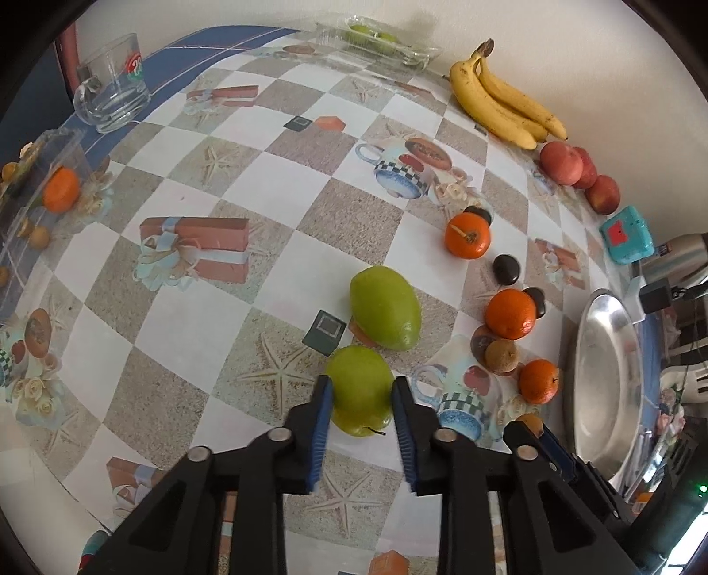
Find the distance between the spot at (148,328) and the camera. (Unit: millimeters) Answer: 140 mm
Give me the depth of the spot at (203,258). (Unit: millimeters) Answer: 162 mm
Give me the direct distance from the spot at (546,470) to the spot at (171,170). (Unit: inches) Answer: 11.7 in
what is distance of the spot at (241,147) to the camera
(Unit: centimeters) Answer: 19.3 cm
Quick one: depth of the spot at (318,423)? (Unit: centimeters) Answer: 8.9 cm
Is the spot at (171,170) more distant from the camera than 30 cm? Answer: no
